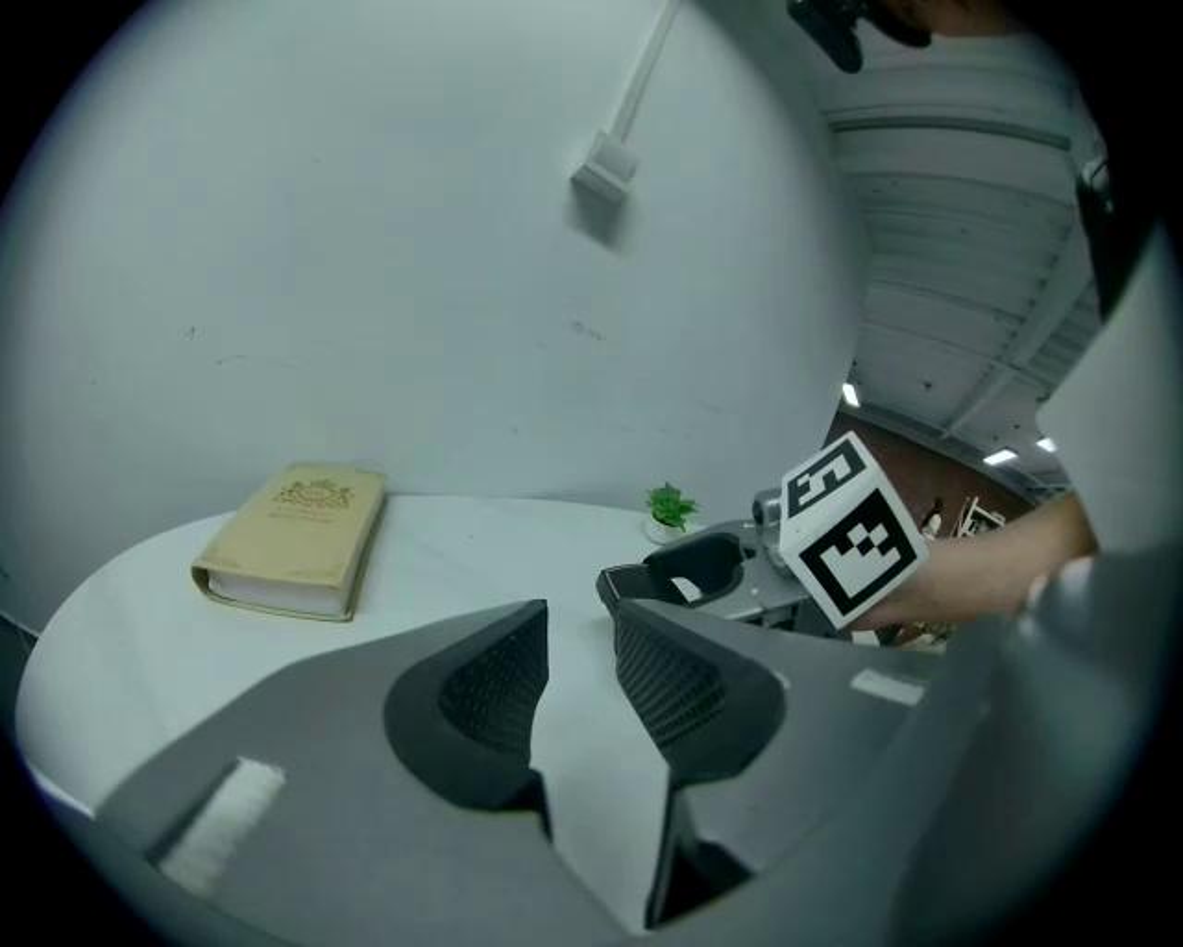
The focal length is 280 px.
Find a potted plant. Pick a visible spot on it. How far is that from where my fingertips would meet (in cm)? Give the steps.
Where the fingertips would meet: pixel (603, 596), depth: about 11.0 cm
Potted plant: pixel (671, 507), depth: about 47.8 cm
Forward = object depth - fingertip depth = 47.8 - 11.0 = 36.8 cm
Right of the fingertips: about 14.7 cm
Down from the fingertips: about 1.6 cm
Distance = sqrt(forward^2 + right^2 + down^2) = sqrt(36.8^2 + 14.7^2 + 1.6^2) = 39.7 cm
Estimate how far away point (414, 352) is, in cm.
32.8
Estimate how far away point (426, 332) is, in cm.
32.4
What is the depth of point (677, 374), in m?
0.587
